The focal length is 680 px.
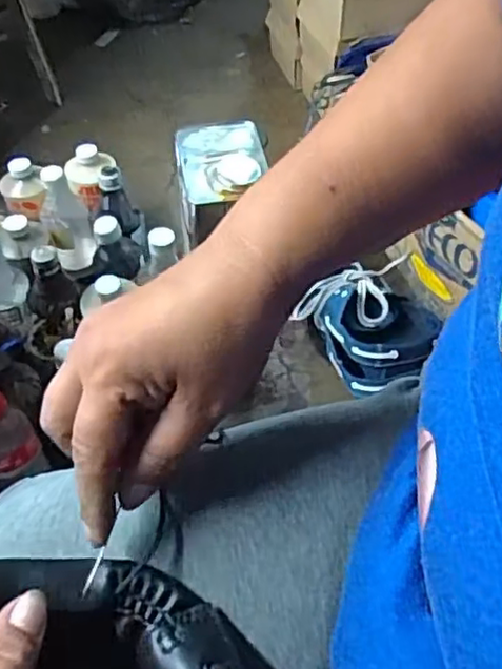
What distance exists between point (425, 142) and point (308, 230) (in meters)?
0.07

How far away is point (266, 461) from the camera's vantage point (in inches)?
13.38

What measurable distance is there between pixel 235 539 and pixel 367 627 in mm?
74

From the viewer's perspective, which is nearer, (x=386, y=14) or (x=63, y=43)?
(x=386, y=14)

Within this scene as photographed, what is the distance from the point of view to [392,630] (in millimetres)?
252

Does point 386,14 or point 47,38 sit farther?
point 47,38

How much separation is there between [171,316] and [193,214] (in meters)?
0.54

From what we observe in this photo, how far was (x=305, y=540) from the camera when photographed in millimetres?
313

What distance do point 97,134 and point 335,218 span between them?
3.395 ft

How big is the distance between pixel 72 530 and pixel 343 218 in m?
0.19

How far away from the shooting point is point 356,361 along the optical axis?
798 mm

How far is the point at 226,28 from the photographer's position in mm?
1430

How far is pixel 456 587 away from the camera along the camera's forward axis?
0.20 m

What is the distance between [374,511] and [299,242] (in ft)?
0.39

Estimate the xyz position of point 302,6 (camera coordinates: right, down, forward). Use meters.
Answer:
(0.090, -0.580, 1.140)

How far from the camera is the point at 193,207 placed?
0.78m

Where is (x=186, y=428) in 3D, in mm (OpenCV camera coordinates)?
(-26, 37, 281)

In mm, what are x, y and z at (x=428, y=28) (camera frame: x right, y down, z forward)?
(83, -144, 306)

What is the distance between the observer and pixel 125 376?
27.1 cm

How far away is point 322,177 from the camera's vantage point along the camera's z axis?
289mm
